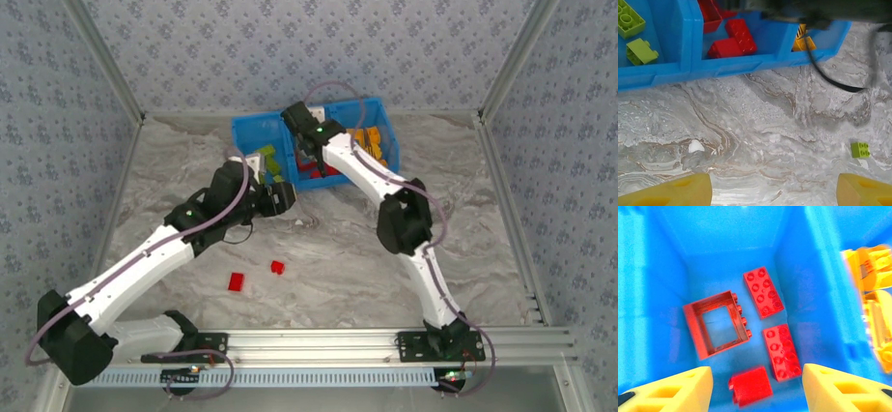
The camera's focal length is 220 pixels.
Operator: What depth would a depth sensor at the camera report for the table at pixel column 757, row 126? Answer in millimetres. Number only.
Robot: 364
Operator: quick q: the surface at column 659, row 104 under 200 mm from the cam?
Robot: No.
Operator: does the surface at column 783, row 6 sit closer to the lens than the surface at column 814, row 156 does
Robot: Yes.
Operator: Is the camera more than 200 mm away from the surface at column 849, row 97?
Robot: Yes.
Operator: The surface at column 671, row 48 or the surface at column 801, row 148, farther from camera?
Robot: surface at column 801, row 148
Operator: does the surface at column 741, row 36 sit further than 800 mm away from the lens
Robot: No.
